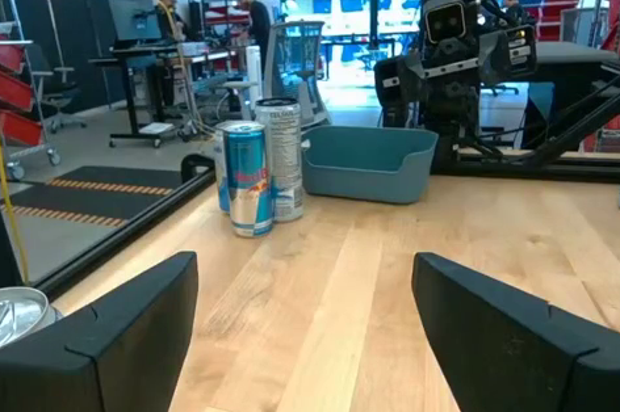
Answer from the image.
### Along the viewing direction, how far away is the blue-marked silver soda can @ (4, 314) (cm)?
~20.4 cm.

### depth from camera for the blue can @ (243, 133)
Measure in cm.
~52.5 cm.

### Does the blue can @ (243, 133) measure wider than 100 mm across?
Nope.

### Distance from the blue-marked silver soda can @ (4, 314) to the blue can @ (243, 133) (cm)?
~36.0 cm.

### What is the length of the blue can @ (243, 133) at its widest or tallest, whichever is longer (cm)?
~15.2 cm.

